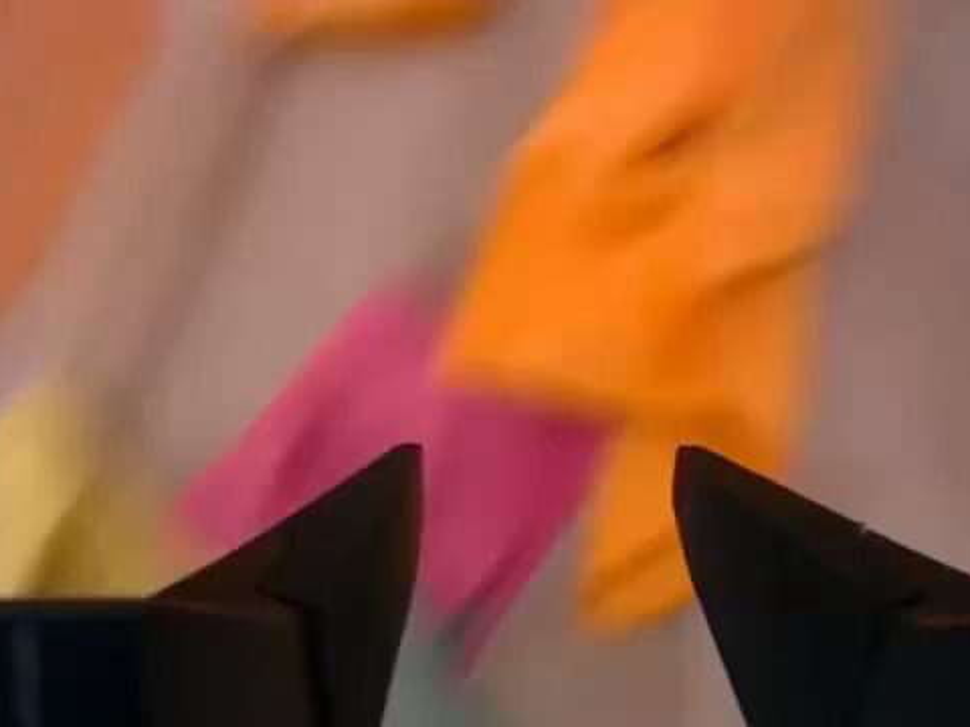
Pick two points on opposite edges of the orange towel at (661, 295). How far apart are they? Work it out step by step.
True size: about 15.7 cm
Edges: (481, 254), (808, 329)
Apparent size = sqrt((808 - 481)^2 + (329 - 254)^2) = 335 px
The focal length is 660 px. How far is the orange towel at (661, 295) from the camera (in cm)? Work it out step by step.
Distance from the camera = focal length * true size / apparent size = 660 * 15.7 / 335 = 30.9 cm
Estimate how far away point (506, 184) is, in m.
0.335
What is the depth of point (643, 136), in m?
0.318
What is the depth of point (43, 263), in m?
0.343
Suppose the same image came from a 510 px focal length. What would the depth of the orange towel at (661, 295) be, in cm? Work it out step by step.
Distance from the camera = focal length * true size / apparent size = 510 * 15.7 / 335 = 23.9 cm
